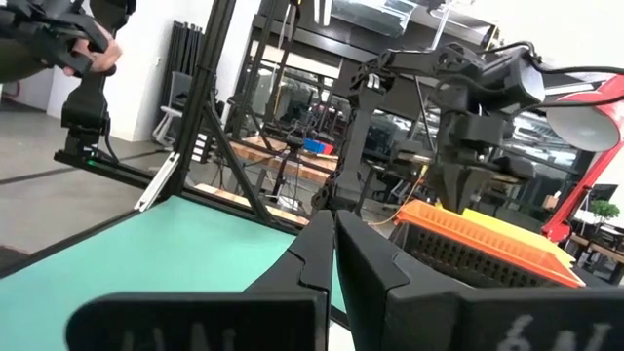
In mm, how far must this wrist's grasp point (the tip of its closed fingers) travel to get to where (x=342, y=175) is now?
598

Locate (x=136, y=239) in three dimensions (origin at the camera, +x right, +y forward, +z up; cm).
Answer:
(-27.6, 50.1, -10.8)

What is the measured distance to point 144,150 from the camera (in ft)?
12.28

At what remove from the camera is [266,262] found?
0.56 meters

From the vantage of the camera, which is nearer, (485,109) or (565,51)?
(485,109)

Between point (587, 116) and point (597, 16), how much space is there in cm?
394.6

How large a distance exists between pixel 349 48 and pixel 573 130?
4008 mm

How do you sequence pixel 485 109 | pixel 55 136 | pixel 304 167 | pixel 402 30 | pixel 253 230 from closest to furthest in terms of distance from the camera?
pixel 485 109
pixel 253 230
pixel 304 167
pixel 55 136
pixel 402 30

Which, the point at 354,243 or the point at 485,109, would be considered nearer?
the point at 354,243

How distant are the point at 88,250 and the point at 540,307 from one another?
0.53 meters

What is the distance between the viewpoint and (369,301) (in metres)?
0.07

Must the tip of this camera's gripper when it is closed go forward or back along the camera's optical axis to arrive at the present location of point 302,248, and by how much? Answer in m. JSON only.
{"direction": "back", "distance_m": 0.034}

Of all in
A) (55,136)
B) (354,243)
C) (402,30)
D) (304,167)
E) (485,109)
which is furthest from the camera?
(402,30)

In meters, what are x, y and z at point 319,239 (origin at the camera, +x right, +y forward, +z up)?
(0.002, 0.080, -0.017)

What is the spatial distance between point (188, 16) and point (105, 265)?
4.40 m

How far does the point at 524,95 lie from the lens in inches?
15.35

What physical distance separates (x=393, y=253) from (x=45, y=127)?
4.78 metres

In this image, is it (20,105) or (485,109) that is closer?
(485,109)

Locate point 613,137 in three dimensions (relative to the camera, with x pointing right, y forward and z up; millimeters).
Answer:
(509, 523, 56)

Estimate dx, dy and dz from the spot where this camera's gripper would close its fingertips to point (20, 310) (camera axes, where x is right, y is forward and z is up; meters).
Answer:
(-0.295, 0.199, -0.119)

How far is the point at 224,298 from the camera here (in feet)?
0.11

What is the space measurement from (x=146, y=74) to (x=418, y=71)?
155.29 inches

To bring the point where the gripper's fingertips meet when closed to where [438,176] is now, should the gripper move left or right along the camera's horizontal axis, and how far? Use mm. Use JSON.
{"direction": "right", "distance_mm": 169}

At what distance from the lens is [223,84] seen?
3910 mm

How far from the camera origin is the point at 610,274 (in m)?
3.09

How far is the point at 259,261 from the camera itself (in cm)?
56.1

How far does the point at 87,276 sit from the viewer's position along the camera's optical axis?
0.38m
